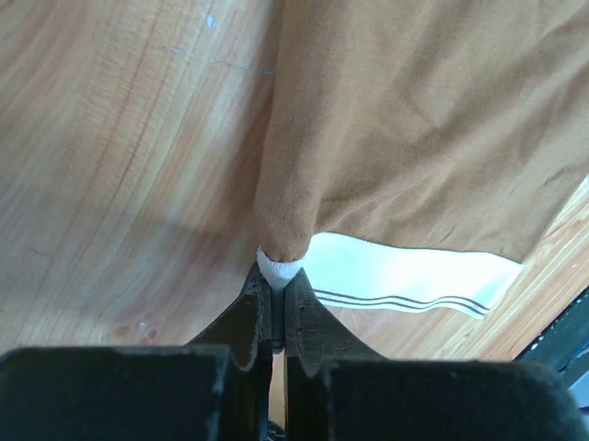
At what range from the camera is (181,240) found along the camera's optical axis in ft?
0.432

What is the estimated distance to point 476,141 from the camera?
0.492ft

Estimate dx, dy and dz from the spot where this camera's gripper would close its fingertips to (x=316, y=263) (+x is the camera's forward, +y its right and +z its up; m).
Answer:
(0.005, 0.014, 0.002)

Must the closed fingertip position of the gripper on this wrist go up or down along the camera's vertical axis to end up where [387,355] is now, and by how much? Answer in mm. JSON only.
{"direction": "down", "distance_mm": 57}

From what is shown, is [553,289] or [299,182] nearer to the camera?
[299,182]

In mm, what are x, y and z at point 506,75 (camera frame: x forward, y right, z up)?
(142, 75, 51)

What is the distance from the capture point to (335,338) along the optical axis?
3.19 inches

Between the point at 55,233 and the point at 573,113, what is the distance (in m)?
0.193

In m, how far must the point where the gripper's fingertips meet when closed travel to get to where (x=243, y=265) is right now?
0.014

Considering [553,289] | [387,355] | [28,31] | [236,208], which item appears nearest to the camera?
[28,31]

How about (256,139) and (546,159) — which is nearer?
(256,139)

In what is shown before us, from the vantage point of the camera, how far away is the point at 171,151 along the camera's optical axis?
0.114 metres

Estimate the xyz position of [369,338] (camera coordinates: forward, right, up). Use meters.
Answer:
(0.207, 0.039, -0.061)

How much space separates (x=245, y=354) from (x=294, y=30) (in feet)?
0.269

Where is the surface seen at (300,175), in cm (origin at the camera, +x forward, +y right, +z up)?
(11.7, 0.2, 1.3)

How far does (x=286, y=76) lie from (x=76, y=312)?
10.3cm

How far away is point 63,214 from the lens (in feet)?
0.366

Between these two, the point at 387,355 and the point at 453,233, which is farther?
the point at 387,355

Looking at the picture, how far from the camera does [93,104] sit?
0.099 metres

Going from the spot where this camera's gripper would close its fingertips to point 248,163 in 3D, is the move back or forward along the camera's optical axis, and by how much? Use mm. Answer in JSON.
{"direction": "back", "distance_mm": 24}

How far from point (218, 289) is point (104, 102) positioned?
7.8cm

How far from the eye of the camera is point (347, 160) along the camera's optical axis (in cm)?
13.3

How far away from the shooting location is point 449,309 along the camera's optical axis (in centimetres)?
22.1

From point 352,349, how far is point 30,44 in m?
0.096

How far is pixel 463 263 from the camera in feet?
0.612

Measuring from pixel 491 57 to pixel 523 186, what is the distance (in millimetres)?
64

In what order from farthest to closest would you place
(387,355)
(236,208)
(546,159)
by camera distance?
(387,355)
(546,159)
(236,208)
